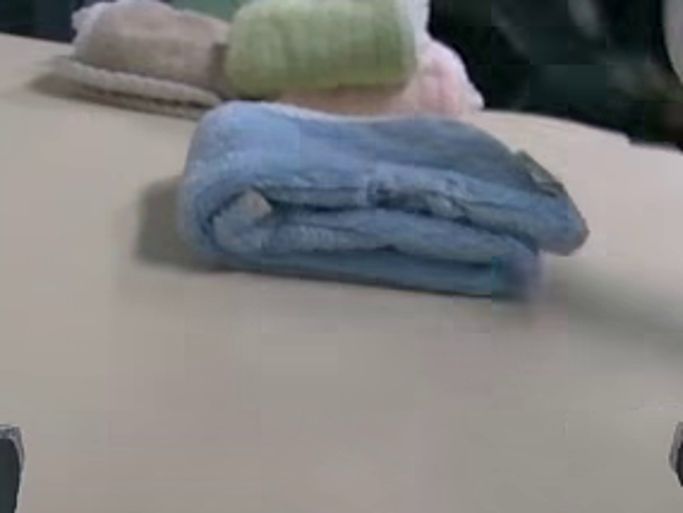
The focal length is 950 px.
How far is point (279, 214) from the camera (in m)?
0.37
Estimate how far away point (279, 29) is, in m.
0.58
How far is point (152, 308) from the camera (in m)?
0.33
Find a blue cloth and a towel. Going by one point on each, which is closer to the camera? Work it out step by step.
Blue cloth: pixel (401, 202), depth ≈ 36.6 cm
Towel: pixel (353, 37), depth ≈ 57.4 cm
Depths: 36.6 < 57.4
Closer to the camera: blue cloth
